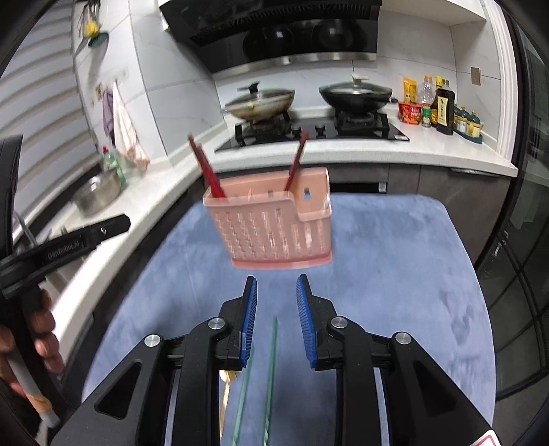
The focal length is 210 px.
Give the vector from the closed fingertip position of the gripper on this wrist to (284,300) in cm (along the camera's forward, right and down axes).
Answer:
(19.2, 1.2, 7.2)

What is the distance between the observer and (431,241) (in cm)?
33.8

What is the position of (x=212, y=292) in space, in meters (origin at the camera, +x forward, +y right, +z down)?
(0.356, -0.113, 0.110)

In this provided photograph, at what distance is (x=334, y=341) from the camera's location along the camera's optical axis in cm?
7.0

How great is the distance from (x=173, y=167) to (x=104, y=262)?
51.6 centimetres

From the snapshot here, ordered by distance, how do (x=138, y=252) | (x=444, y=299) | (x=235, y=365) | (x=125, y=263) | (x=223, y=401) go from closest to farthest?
(x=235, y=365)
(x=223, y=401)
(x=444, y=299)
(x=125, y=263)
(x=138, y=252)

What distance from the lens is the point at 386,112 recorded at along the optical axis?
925 millimetres

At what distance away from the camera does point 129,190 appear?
71.8cm

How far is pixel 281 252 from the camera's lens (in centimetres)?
34.8

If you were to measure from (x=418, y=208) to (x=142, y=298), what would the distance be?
647mm

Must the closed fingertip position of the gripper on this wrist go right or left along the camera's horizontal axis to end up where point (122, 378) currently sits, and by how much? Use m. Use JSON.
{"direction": "left", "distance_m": 0.052}

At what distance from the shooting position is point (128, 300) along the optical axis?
366 mm

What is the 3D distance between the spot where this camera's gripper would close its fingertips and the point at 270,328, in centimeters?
19.1

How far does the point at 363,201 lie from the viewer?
471 mm

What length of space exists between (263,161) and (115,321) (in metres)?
0.630

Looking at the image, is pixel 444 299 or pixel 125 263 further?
pixel 125 263

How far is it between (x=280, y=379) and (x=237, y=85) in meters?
1.319

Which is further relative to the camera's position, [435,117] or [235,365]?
[435,117]

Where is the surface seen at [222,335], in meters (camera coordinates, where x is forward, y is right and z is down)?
(0.072, -0.020, 0.040)

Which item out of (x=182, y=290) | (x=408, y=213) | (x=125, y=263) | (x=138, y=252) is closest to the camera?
(x=182, y=290)

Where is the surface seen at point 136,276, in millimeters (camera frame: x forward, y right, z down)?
(484, -382, 124)

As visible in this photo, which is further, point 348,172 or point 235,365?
point 348,172

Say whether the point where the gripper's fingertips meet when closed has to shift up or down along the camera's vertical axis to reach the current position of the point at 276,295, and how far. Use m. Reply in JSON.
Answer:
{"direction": "down", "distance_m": 0.068}

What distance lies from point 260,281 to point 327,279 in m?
0.113

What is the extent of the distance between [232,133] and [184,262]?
0.854 m

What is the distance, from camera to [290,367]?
0.780 feet

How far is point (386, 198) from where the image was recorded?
18.25 inches
